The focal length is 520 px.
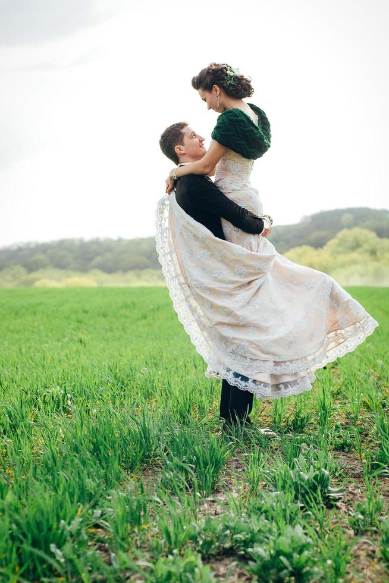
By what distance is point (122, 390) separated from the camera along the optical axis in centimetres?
445

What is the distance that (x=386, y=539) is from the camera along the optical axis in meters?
2.11

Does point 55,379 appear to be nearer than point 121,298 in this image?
Yes

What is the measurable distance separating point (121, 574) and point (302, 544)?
701 mm

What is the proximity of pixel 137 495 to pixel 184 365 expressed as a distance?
276 centimetres

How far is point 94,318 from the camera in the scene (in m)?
9.74

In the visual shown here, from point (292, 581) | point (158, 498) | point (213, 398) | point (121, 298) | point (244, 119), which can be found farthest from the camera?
point (121, 298)

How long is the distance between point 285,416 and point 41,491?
7.19ft

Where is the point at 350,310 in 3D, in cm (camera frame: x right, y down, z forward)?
(100, 12, 333)

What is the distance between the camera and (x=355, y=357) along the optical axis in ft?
19.5

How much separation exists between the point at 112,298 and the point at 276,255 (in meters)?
9.98

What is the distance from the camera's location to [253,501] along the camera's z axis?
94.3 inches

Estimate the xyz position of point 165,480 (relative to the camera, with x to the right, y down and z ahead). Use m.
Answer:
(-0.15, 0.97, 2.67)

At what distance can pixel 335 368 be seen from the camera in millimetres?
5941

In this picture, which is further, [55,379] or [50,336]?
[50,336]

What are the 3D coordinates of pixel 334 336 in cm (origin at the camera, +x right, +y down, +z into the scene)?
(93, 30, 344)

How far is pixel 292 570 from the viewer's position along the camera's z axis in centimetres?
192

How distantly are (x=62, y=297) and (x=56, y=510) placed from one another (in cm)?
1214

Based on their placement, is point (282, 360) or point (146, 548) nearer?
point (146, 548)

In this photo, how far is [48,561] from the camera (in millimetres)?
2004

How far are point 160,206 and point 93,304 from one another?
28.3 feet

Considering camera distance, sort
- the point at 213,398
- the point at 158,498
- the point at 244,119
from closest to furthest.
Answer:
1. the point at 158,498
2. the point at 244,119
3. the point at 213,398

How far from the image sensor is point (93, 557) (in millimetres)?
2002
